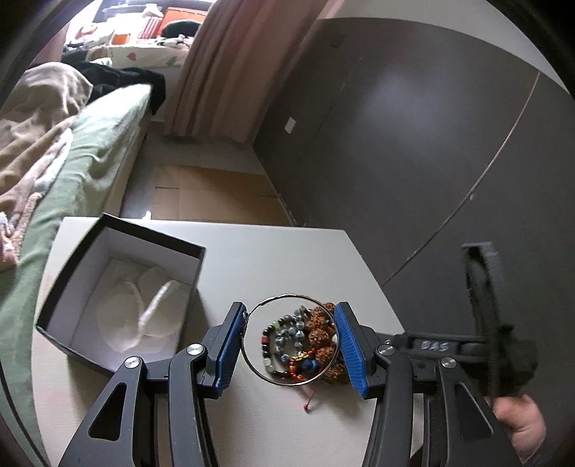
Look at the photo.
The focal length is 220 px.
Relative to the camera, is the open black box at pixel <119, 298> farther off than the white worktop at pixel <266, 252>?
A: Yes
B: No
B
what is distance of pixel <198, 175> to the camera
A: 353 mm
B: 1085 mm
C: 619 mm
B
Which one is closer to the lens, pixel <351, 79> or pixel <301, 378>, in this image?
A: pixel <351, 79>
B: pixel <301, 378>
B
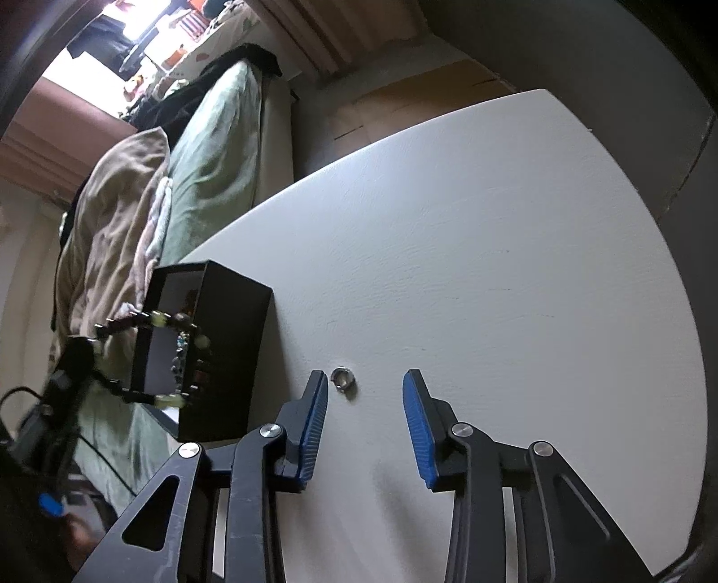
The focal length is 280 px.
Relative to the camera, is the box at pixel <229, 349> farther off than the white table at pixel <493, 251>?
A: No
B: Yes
B
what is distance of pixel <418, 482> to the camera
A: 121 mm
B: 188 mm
A
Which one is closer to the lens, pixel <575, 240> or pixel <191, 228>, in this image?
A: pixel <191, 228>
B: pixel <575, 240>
B
